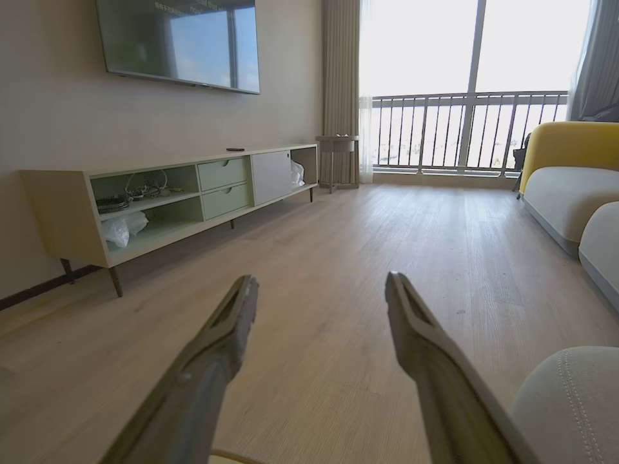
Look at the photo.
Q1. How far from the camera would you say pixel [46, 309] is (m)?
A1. 1.271 m

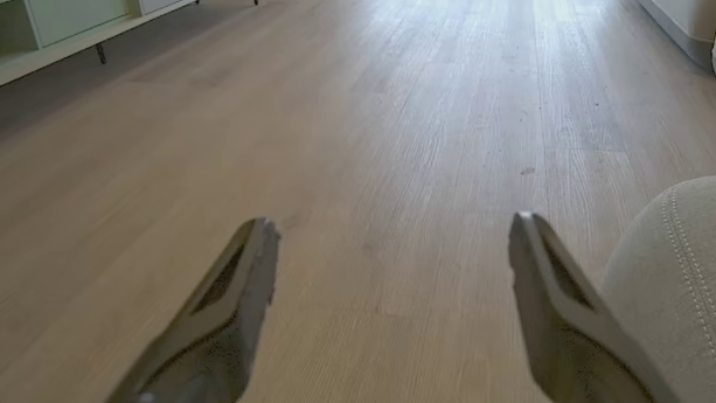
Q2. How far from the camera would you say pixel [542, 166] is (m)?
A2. 1.217 m

